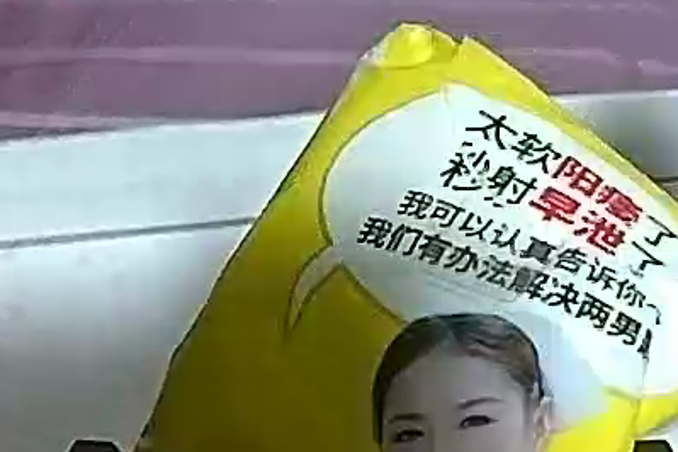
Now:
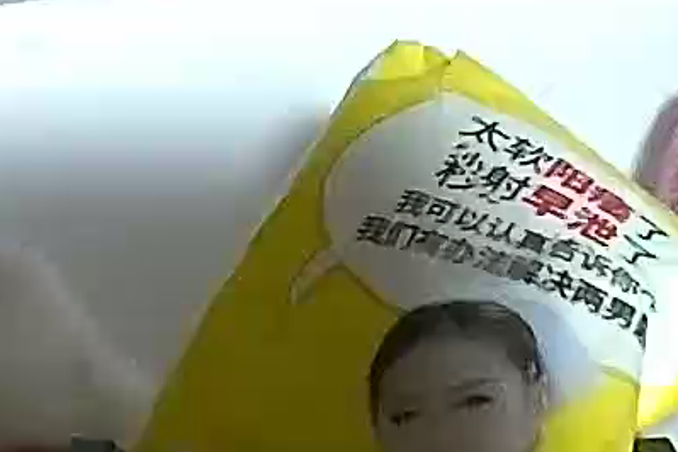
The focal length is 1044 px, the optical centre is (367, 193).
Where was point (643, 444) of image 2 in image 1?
on the gripper
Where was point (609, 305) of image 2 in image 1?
moved
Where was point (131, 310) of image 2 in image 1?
out of view
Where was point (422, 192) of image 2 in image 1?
moved
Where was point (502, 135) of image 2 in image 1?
moved
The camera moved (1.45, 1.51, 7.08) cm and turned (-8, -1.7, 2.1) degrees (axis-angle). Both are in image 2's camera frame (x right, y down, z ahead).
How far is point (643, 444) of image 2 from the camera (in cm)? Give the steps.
In image 1: it moves with the camera, so can't triangulate
Depth: about 11.4 cm
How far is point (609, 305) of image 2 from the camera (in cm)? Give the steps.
In image 1: it moved, so can't triangulate
Depth: about 11.9 cm
